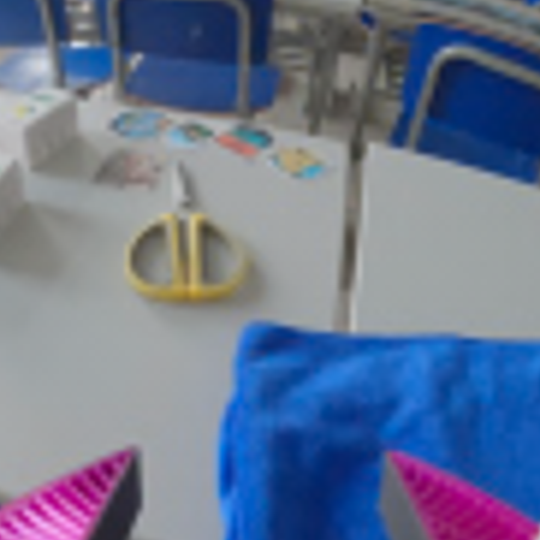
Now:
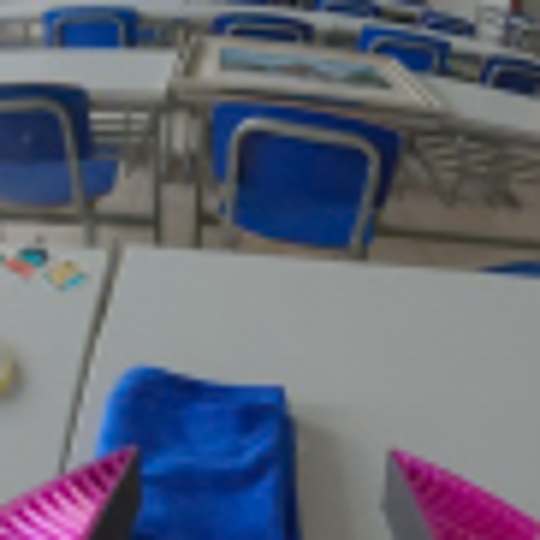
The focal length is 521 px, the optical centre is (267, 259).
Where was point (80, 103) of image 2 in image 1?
[263, 1]
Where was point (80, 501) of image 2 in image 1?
on the gripper
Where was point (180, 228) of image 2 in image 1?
hidden
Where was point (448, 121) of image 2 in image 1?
out of view
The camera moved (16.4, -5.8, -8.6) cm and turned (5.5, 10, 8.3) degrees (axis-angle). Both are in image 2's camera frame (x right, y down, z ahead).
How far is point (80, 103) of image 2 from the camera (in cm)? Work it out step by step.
Match in image 1: (263, 1)
Lens distortion: too large to triangulate
Depth by eye ~ 102.7 cm
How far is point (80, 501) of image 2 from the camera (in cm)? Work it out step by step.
Match in image 1: it moves with the camera, so can't triangulate
Depth by eye ~ 11.0 cm
